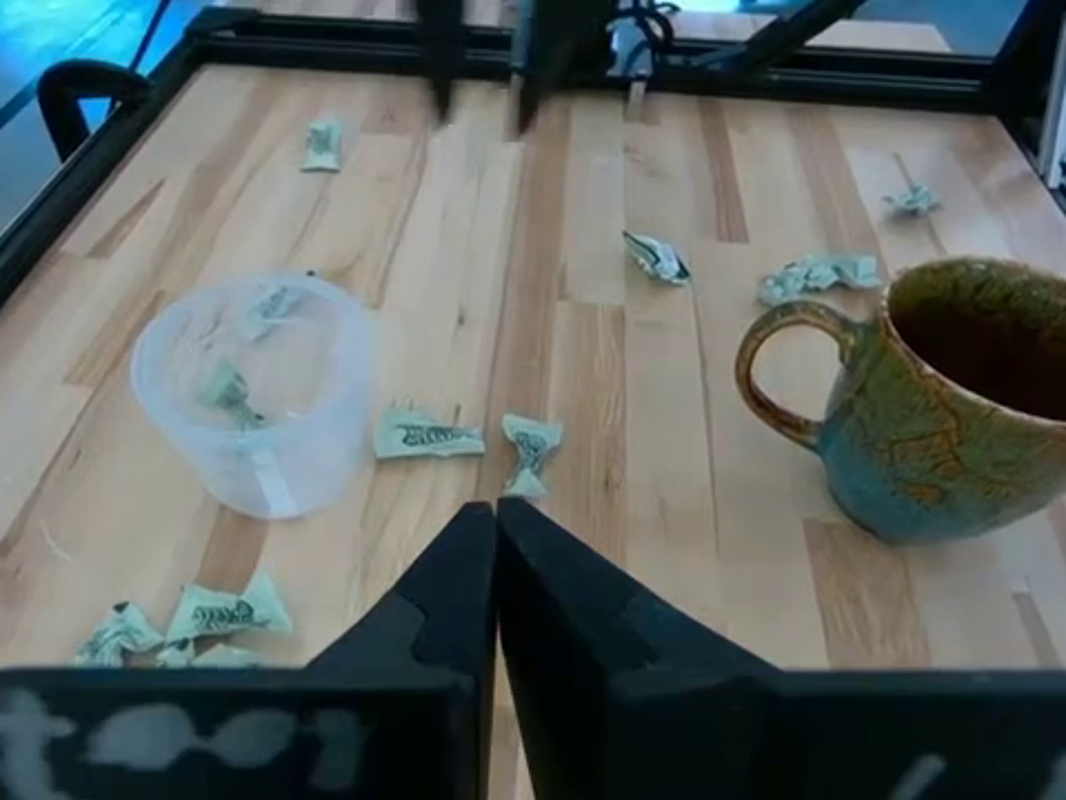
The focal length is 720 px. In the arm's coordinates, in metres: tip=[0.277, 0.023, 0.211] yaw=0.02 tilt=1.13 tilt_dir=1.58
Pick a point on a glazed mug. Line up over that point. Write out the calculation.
Glazed mug: at (956, 430)
Where the gripper would land: below the picture
Offset right in the picture ≈ 0.189 m
Offset up in the picture ≈ 0.122 m
Picture right, in the arm's axes = (cos(yaw), sin(yaw)) = (cos(0.02), sin(0.02)) = (1.000, 0.020)
Picture up, in the arm's axes = (-sin(yaw), cos(yaw)) = (-0.020, 1.000)
Move = offset right · picture right + offset up · picture up = 0.189 · (1.000, 0.020) + 0.122 · (-0.020, 1.000) = (0.187, 0.126) m
Goal = tip + move = (0.277, 0.023) + (0.187, 0.126) = (0.464, 0.149) m
Length of the move = √(0.187² + 0.126²) = 0.225 m
Lined up before the move (within 0.02 m)? 0.225 ≥ 0.02, so no
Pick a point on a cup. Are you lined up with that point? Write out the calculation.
Cup: at (276, 332)
Where the gripper would land: below the picture
Offset right in the picture ≈ -0.092 m
Offset up in the picture ≈ 0.225 m
Picture right, in the arm's axes = (cos(yaw), sin(yaw)) = (cos(0.02), sin(0.02)) = (1.000, 0.020)
Picture up, in the arm's axes = (-sin(yaw), cos(yaw)) = (-0.020, 1.000)
Move = offset right · picture right + offset up · picture up = -0.092 · (1.000, 0.020) + 0.225 · (-0.020, 1.000) = (-0.097, 0.223) m
Goal = tip + move = (0.277, 0.023) + (-0.097, 0.223) = (0.180, 0.246) m
Length of the move = √((-0.097)² + 0.223²) = 0.243 m
Lined up (within 0.02 m)? 0.243 ≥ 0.02, so no
